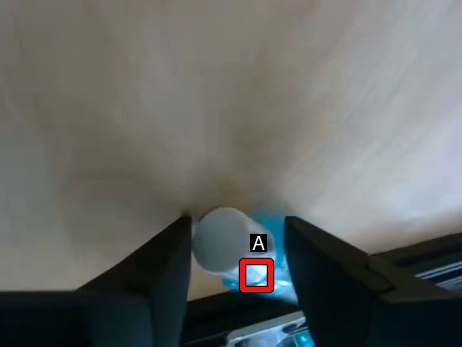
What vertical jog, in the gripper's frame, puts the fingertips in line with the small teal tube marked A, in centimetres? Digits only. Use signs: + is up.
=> -1.1
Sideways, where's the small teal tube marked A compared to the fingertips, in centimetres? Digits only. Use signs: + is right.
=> +0.6
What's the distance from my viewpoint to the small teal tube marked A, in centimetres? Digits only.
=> 10.2
